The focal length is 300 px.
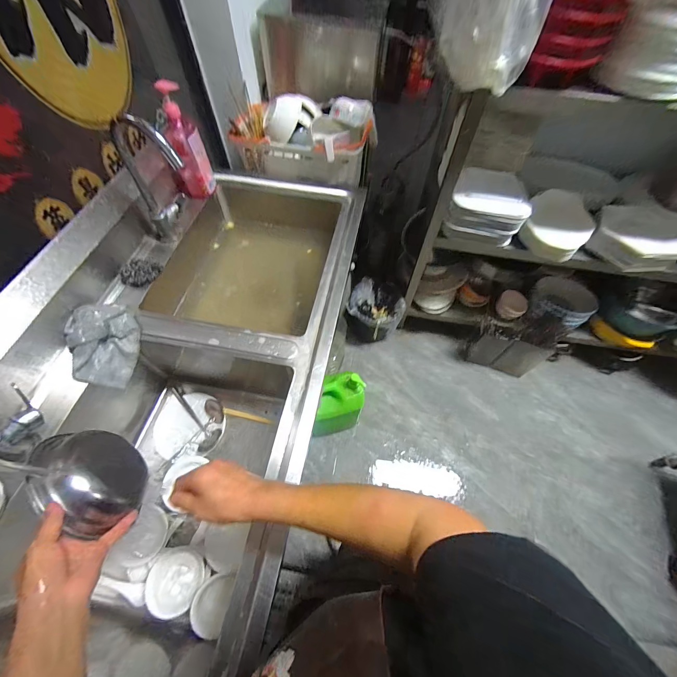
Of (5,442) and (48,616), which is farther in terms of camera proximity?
(5,442)

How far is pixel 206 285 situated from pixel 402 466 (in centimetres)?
100.8

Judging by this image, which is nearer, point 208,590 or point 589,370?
point 208,590

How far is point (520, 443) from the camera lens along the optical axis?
4.191ft

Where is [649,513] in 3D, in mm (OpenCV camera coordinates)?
(1174, 659, 1137)

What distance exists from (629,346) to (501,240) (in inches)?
32.72

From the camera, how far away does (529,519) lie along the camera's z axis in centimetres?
113.4

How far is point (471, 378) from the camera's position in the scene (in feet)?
4.608

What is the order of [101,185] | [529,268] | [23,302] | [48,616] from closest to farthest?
[48,616] < [23,302] < [101,185] < [529,268]

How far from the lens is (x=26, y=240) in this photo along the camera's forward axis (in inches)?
24.01

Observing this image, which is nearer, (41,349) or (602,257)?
(41,349)

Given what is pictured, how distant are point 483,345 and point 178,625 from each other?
1.363 metres

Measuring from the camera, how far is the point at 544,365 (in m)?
1.432

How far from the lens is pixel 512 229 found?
953 mm

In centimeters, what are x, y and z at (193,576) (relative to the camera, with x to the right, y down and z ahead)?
(-29.7, 48.7, 61.7)

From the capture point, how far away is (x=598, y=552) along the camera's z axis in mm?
1092

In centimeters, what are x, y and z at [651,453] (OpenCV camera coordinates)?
(128.8, 47.5, 124.1)

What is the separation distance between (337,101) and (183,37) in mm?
500

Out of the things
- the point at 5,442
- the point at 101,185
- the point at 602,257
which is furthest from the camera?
the point at 602,257

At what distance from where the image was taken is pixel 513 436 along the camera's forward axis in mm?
1288

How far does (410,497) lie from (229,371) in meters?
0.687

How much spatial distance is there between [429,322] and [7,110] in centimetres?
148.3

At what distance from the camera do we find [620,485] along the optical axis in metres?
1.196
